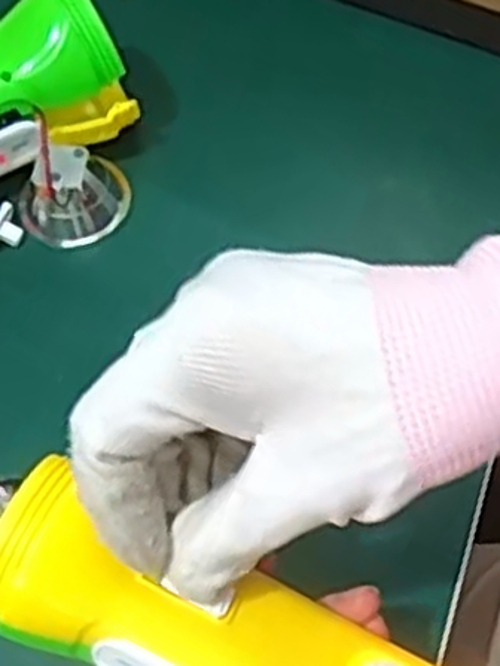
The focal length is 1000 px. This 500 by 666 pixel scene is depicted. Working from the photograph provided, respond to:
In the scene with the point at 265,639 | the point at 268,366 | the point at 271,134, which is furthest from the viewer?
the point at 271,134

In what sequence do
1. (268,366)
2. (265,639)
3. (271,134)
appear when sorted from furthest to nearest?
(271,134) > (265,639) > (268,366)

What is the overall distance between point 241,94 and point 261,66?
0.057 feet

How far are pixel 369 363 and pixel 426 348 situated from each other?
14 millimetres

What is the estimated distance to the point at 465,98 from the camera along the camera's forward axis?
0.445 meters

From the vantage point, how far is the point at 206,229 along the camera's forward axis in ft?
1.395

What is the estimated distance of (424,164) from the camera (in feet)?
1.421

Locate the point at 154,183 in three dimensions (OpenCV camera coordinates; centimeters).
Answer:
(-3.9, -6.0, 43.0)

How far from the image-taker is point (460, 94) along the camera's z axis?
446 mm

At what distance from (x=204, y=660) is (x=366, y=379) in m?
0.092

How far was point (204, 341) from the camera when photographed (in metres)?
0.221

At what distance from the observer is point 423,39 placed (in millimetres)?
455

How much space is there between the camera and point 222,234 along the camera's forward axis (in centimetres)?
42.5

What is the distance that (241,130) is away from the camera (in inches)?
17.48

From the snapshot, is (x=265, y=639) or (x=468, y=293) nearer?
(x=468, y=293)

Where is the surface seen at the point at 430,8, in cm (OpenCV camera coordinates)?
(7.7, -13.5, 44.3)

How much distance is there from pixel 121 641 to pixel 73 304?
0.580 feet

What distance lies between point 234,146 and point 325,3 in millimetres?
82

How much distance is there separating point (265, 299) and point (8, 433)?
18.7 cm

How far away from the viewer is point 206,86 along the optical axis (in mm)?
452

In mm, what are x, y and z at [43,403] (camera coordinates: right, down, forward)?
(-78, 28, 385)

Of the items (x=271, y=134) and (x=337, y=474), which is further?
(x=271, y=134)
